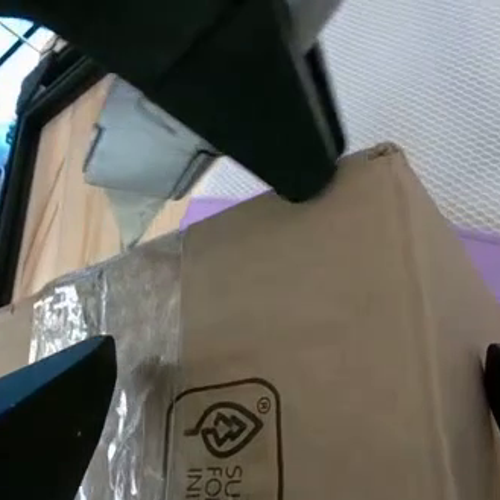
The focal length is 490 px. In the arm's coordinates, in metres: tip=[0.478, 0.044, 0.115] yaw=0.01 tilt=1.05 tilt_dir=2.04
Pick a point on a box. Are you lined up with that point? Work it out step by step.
Box: pixel (344, 304)
Going straight down, the gripper lands at: (301, 363)
Offset right in the image ≈ 0.018 m
Offset up in the image ≈ 0.003 m
Image right, in the arm's axes = (cos(yaw), sin(yaw)) = (cos(0.01), sin(0.01)) = (1.000, 0.010)
Image up, in the arm's axes = (-sin(yaw), cos(yaw)) = (-0.010, 1.000)
Move = offset right * image right + offset up * image up = 0.018 * (1.000, 0.010) + 0.003 * (-0.010, 1.000) = (0.018, 0.003) m
Goal = tip + move = (0.478, 0.044) + (0.018, 0.003) = (0.496, 0.047) m
Distance to move = sqrt(0.018^2 + 0.003^2) = 0.018 m
Lined up (within 0.02 m)? 0.018 < 0.02, so yes
